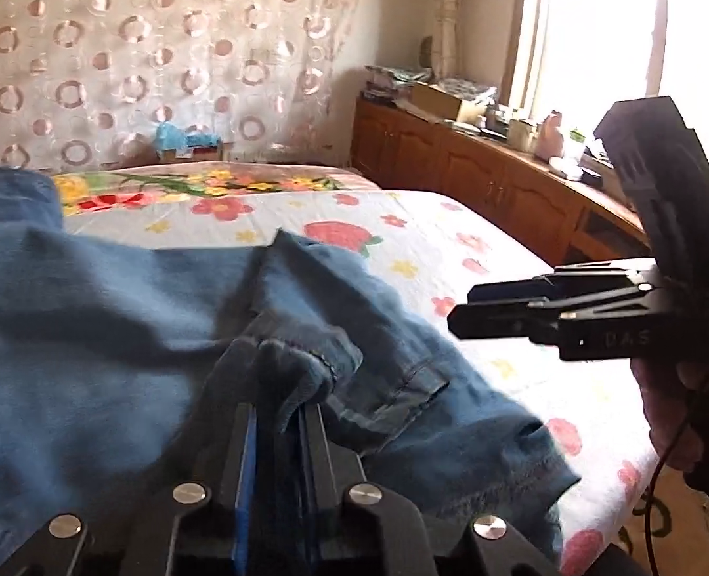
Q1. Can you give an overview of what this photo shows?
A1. A gripper in the foreground is holding part of a blue garment spread over a bed, while a second black gripper is held at the right. The bed has a pale sheet with a colourful floral print. Behind it are a patterned curtain, a bright window and a long wooden cabinet with assorted items on top.

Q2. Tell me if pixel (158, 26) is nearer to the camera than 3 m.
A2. yep

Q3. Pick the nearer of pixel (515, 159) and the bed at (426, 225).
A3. bed at (426, 225)

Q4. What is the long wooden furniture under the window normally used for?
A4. Storing household items

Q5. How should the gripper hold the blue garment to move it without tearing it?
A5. Pinch a thick fold of the fabric firmly and lift it slowly without yanking.

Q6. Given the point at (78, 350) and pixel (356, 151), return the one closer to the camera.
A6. point at (78, 350)

